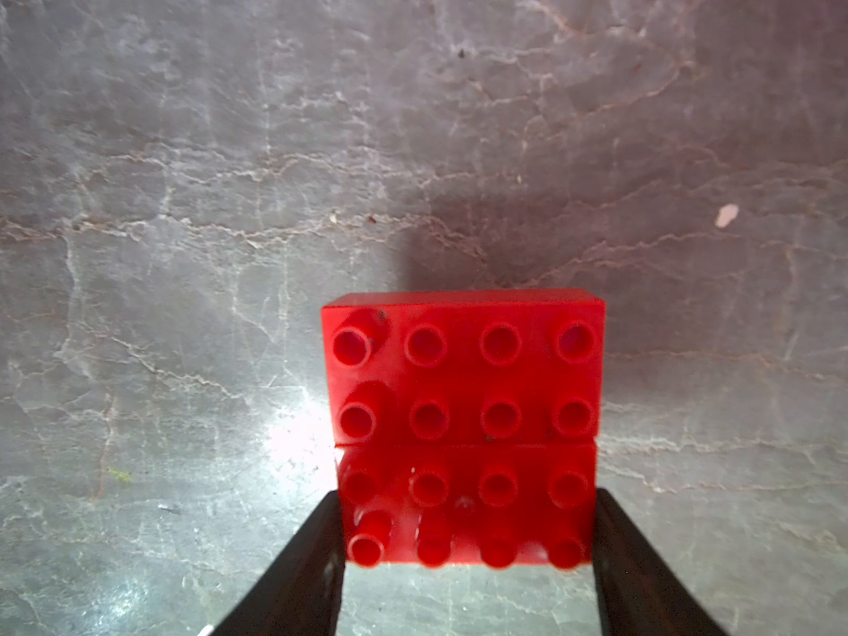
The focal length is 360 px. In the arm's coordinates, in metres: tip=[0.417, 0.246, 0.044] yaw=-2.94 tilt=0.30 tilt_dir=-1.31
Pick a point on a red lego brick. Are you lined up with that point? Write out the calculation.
Red lego brick: at (452, 367)
Going straight down, the gripper lands at: (471, 514)
Error right in the picture ~ -0.004 m
Error up in the picture ~ 0.041 m
Picture right, in the arm's axes = (cos(yaw), sin(yaw)) = (cos(-2.94), sin(-2.94)) = (-0.980, -0.200)
Picture up, in the arm's axes = (-sin(yaw), cos(yaw)) = (0.200, -0.980)
Move = error right * picture right + error up * picture up = -0.004 * (-0.980, -0.200) + 0.041 * (0.200, -0.980) = (0.012, -0.039) m
Goal = tip + move = (0.417, 0.246) + (0.012, -0.039) = (0.429, 0.207) m
Distance to move = sqrt(0.012**2 + (-0.039)**2) = 0.041 m
Lined up (within 0.02 m)? 0.041 >= 0.02, so no
